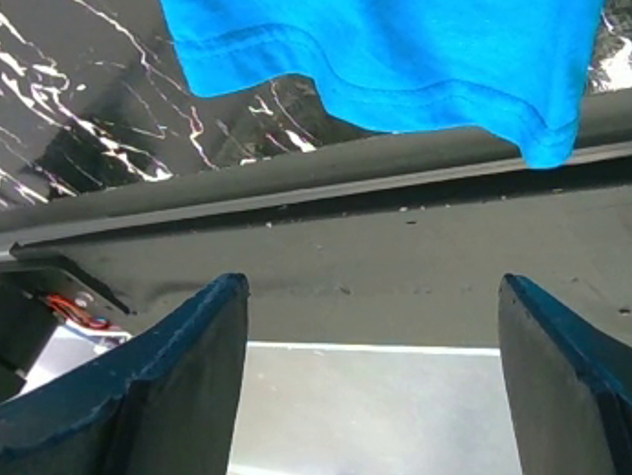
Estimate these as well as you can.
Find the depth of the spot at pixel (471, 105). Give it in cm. about 23.8 centimetres
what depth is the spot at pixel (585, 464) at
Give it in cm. about 8.9 centimetres
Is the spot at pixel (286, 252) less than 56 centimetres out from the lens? yes
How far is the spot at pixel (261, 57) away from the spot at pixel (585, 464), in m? about 0.192 metres
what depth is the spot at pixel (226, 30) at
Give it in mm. about 239 millimetres
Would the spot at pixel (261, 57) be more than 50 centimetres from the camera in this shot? no
